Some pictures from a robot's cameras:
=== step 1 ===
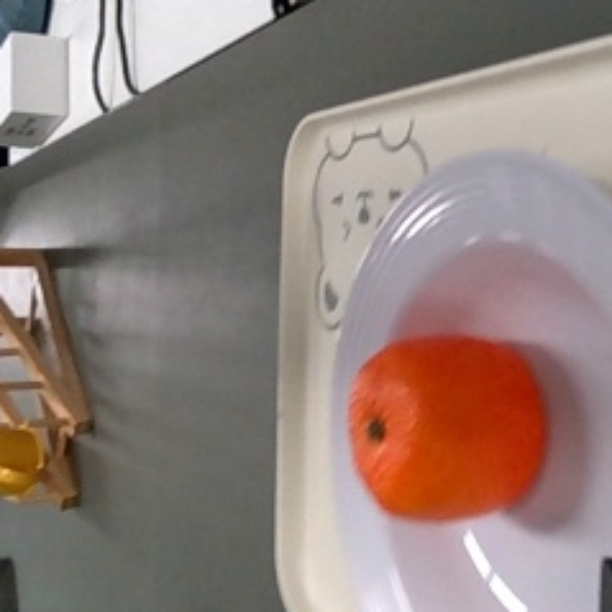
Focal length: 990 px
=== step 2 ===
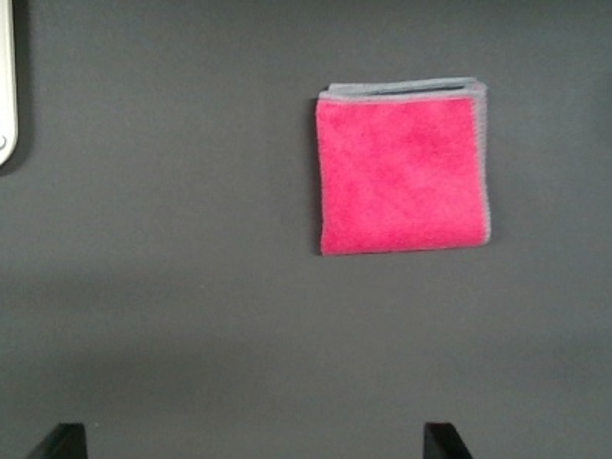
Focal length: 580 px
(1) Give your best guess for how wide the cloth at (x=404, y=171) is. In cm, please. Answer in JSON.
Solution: {"result_cm": 11.8}
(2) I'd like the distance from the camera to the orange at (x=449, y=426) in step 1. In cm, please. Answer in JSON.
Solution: {"result_cm": 33.3}
